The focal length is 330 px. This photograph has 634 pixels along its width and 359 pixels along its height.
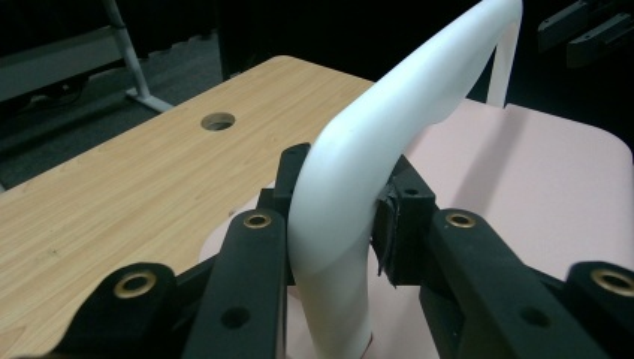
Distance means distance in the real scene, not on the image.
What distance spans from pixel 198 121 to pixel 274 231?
1.462ft

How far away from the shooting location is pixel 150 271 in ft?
0.208

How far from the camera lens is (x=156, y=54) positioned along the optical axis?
7.250ft

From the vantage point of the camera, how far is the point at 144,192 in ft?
1.211

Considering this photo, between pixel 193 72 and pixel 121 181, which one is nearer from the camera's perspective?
pixel 121 181

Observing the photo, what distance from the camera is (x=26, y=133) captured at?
1532 mm

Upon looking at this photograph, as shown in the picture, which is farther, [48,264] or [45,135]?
[45,135]

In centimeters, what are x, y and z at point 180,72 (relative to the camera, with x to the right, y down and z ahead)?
(-85.7, -67.2, 202.3)

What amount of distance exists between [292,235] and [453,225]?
40mm

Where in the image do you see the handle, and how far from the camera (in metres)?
[359, 165], 0.084 metres

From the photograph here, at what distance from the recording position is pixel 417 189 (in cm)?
8.5

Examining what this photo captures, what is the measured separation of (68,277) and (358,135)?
32.7 cm

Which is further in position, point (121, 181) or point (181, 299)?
point (121, 181)

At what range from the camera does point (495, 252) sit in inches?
2.62

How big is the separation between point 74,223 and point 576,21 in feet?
1.657

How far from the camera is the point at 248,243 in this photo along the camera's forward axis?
0.070 meters

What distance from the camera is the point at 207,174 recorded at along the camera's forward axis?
0.392 meters

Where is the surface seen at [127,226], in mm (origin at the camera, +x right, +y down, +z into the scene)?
(-195, 48, 332)
